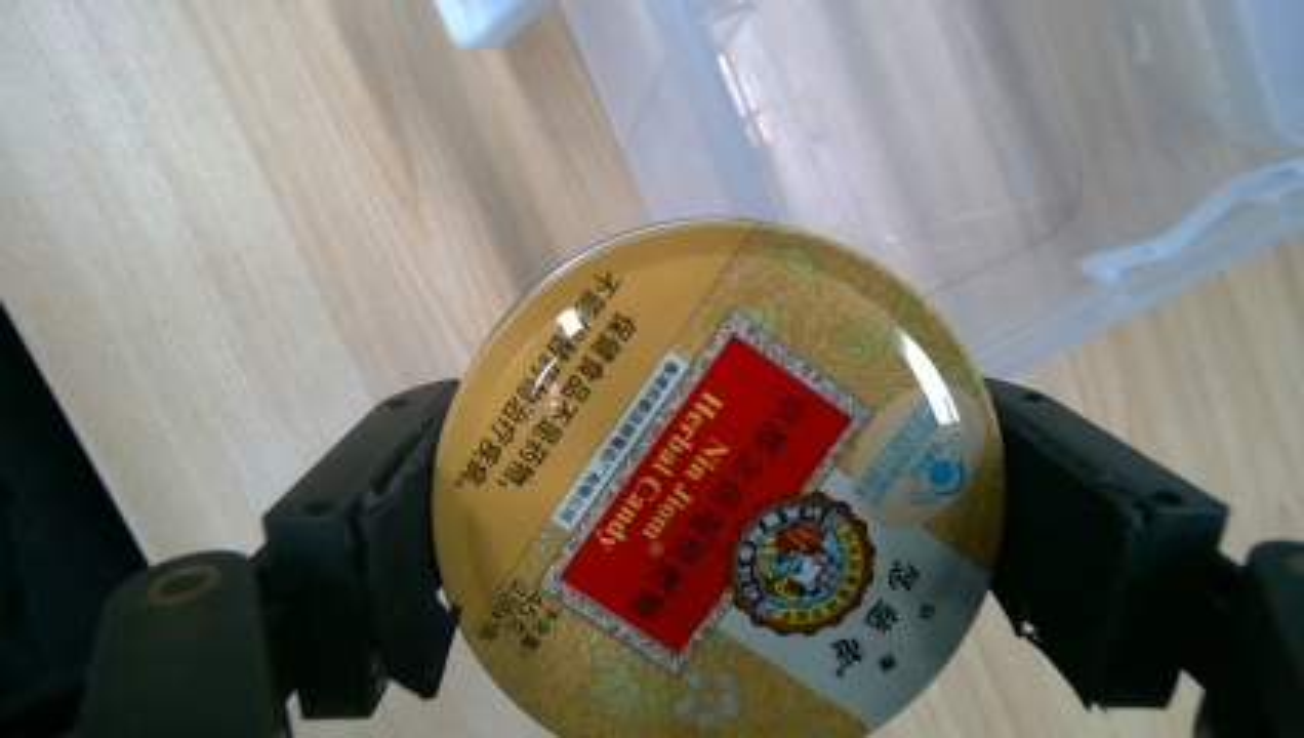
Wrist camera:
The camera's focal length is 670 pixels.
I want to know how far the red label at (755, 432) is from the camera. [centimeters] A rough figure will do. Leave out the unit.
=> 8
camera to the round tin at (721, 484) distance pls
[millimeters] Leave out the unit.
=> 77
